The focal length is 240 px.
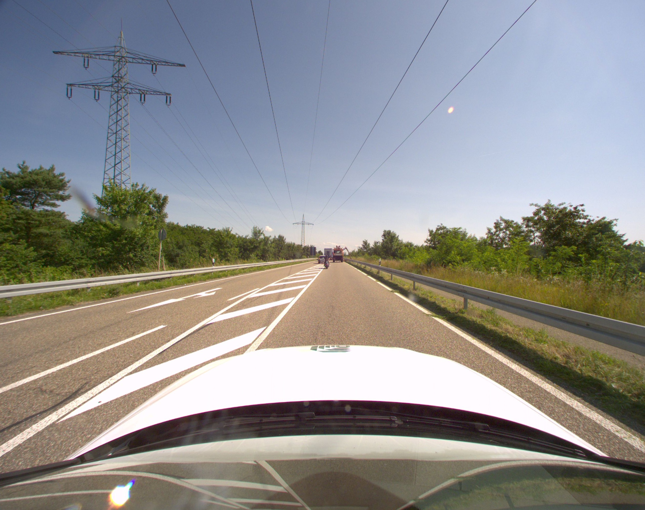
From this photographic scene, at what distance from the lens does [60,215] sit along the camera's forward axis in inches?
1128

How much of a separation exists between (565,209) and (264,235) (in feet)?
133

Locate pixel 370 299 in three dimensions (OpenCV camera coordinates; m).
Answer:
(1.50, 1.55, 8.35)

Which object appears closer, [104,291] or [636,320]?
[636,320]

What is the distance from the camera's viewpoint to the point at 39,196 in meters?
26.9

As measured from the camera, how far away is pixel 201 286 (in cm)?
1203

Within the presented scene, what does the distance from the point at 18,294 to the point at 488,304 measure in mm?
11818

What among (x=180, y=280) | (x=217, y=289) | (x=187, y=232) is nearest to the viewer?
(x=217, y=289)

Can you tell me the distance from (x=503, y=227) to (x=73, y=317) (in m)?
30.4

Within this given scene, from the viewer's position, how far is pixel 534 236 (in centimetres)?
2061

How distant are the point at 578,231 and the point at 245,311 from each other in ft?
67.8

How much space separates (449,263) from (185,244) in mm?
57032

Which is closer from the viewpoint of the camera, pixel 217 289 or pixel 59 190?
pixel 217 289

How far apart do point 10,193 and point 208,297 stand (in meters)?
10.4

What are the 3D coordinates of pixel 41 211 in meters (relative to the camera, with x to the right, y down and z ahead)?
(-30.61, -4.50, 25.84)

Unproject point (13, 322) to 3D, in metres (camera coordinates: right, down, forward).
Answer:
(-7.37, 1.59, 5.67)

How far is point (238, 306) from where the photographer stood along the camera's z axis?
7.38 m

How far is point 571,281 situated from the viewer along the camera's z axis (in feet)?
25.7

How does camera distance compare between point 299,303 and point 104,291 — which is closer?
point 299,303

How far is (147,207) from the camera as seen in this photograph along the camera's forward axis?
1575 cm

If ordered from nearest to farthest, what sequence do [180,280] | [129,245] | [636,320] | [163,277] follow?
[636,320], [163,277], [180,280], [129,245]

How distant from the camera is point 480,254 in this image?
19535 millimetres

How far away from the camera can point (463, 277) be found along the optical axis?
41.3 feet
